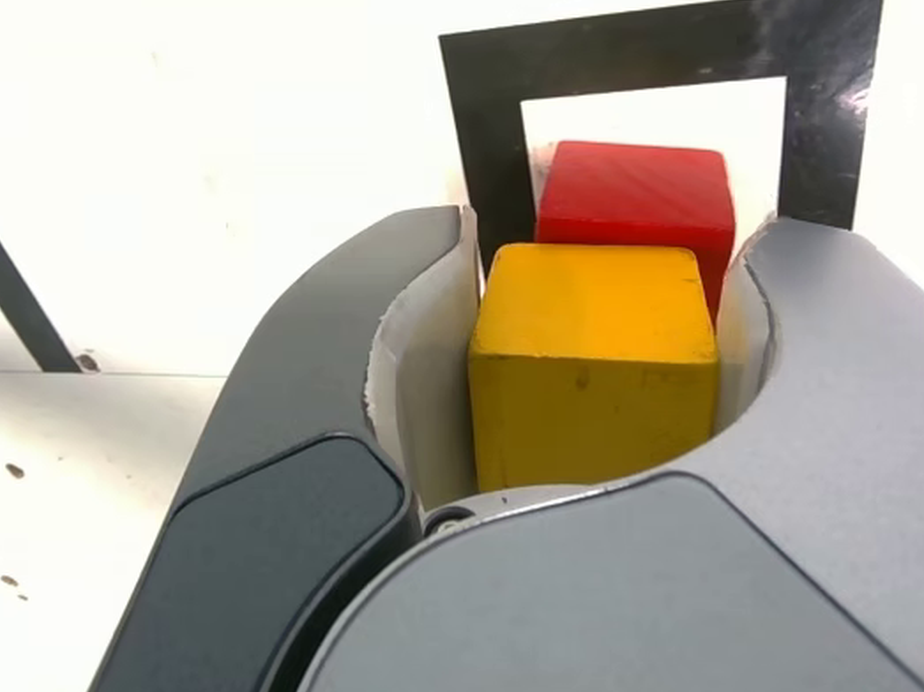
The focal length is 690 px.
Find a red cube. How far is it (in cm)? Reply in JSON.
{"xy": [628, 195], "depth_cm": 14.7}
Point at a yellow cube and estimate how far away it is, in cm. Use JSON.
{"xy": [592, 350], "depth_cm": 10.7}
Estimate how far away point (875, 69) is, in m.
0.150
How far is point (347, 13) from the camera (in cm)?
16.8
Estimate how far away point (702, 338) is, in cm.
10.8
